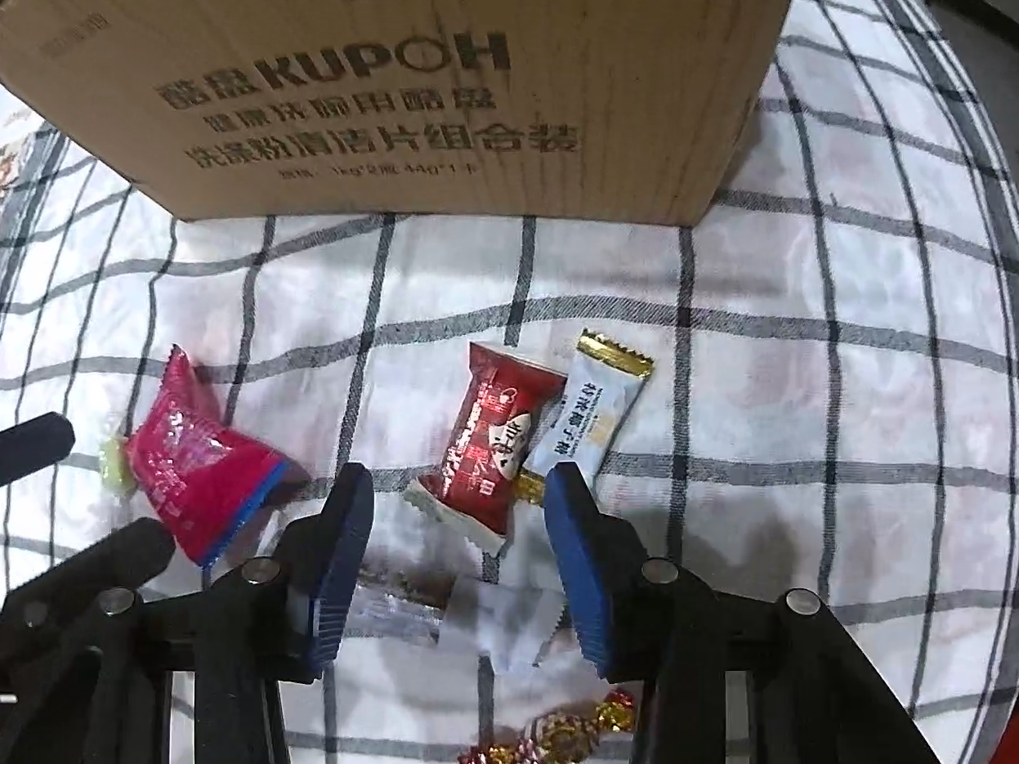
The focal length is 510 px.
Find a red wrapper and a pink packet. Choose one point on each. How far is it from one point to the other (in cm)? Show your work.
Red wrapper: at (467, 493), depth ≈ 14.8 cm
Pink packet: at (203, 475), depth ≈ 15.8 cm
Offset across the image ≈ 9.3 cm
Depth offset = 15.8 - 14.8 = 1.0 cm
Straight-line distance = √(offset across the image² + depth offset²) = √(9.3² + 1.0²) = 9.4 cm
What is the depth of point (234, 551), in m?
0.174
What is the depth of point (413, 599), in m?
0.145
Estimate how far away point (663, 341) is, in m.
0.165
